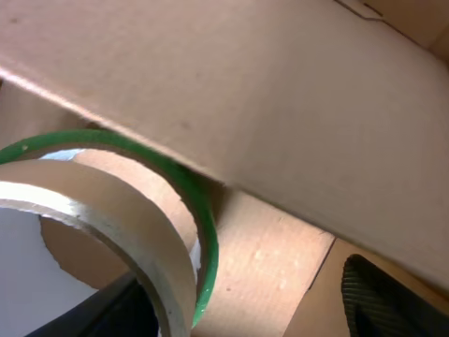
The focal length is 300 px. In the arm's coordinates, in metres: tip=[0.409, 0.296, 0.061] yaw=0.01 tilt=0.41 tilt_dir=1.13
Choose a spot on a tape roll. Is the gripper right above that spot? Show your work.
Tape roll: pixel (65, 191)
Spot straight below the gripper: (229, 223)
Error right in the picture ≈ -0.048 m
Error up in the picture ≈ 0.030 m
Picture right, in the arm's axes = (cos(yaw), sin(yaw)) = (cos(0.01), sin(0.01)) = (1.000, 0.010)
Picture up, in the arm's axes = (-sin(yaw), cos(yaw)) = (-0.010, 1.000)
Move = error right * picture right + error up * picture up = -0.048 * (1.000, 0.010) + 0.030 * (-0.010, 1.000) = (-0.048, 0.030) m
Target = tip + move = (0.409, 0.296) + (-0.048, 0.030) = (0.361, 0.326) m
Distance to move = sqrt((-0.048)^2 + 0.030^2) = 0.057 m
Lined up (within 0.02 m)? 0.057 >= 0.02, so no
